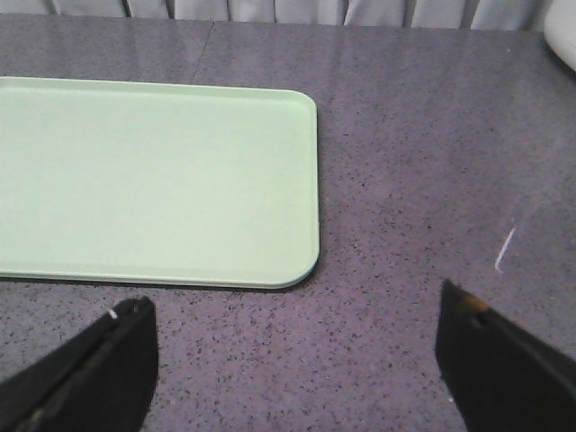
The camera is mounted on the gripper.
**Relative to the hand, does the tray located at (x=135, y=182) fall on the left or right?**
left

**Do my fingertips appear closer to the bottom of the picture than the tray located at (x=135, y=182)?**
yes

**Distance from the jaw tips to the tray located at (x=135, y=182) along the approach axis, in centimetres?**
27 centimeters

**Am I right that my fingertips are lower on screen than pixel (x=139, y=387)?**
no

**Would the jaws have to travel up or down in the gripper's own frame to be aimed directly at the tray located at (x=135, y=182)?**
down

